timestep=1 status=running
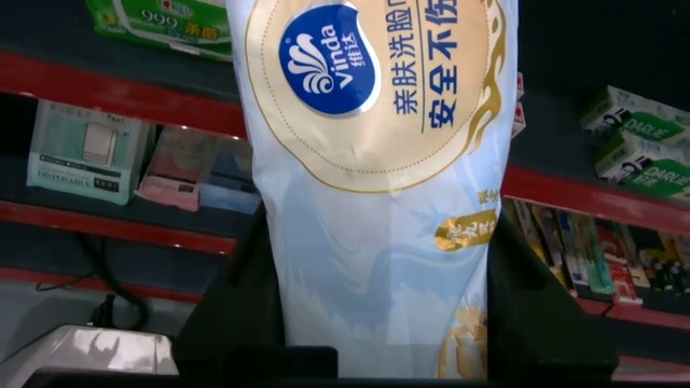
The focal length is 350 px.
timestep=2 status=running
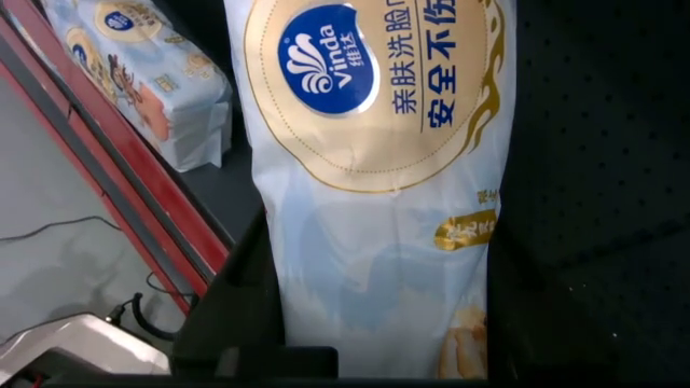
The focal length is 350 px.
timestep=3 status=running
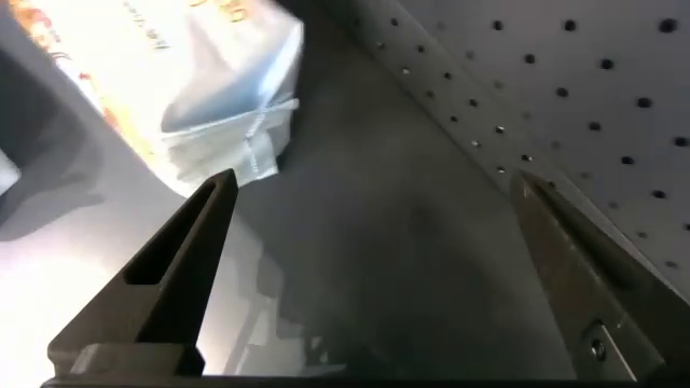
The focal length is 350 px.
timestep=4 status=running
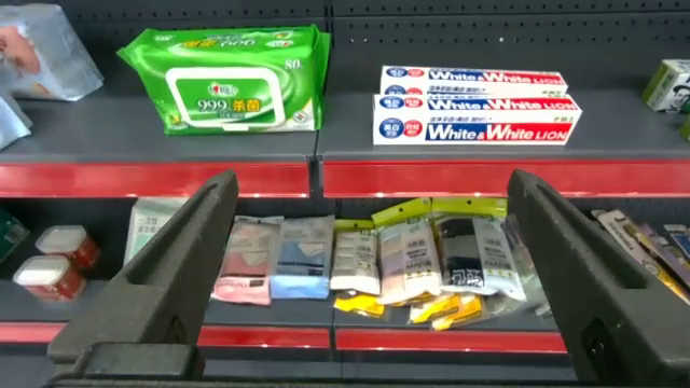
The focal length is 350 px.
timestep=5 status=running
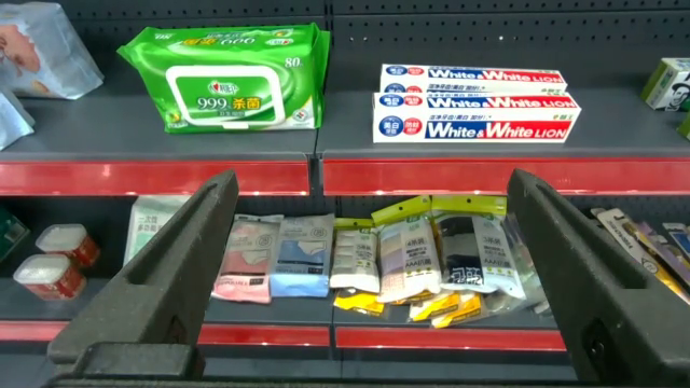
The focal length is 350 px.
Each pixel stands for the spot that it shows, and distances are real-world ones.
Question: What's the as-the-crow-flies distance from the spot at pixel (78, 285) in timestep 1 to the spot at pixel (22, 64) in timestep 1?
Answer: ~90 centimeters

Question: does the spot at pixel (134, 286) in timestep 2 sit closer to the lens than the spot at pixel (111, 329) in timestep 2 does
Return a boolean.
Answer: false

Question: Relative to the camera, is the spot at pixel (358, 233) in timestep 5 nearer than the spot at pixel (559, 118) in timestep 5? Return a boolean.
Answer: false

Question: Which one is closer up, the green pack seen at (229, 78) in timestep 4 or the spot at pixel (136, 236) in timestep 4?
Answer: the green pack seen at (229, 78) in timestep 4

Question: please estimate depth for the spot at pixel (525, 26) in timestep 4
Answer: ~56 centimeters

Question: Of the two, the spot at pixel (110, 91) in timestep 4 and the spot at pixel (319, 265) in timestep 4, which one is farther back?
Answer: the spot at pixel (319, 265) in timestep 4

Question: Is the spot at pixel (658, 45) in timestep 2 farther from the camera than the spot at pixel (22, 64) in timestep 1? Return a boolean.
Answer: false

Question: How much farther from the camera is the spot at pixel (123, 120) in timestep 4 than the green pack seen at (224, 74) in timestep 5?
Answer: 10 centimeters

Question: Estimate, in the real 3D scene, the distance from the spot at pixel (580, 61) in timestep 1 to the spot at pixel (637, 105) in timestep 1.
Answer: ~9 centimeters

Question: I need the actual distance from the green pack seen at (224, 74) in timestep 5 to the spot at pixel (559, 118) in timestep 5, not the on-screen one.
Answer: ~34 centimeters

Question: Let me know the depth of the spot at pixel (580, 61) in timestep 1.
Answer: ~42 centimeters

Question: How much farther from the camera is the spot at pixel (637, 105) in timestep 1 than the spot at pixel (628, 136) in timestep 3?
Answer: 24 centimeters

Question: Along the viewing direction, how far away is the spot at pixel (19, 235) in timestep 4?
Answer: ~84 centimeters

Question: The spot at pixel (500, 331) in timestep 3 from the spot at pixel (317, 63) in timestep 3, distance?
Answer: ~23 centimeters

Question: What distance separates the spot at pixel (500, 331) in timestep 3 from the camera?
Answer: ~24 centimeters

